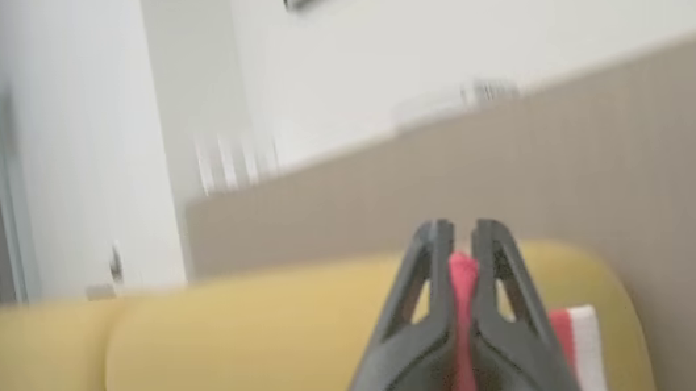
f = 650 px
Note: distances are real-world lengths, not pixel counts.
The Euclidean distance from the spot at (128, 379) to the spot at (570, 216) measures ninety-five centimetres.
The range from the camera to the spot at (570, 216) is eighty-seven centimetres.
The depth of the spot at (597, 238) is eighty-four centimetres.
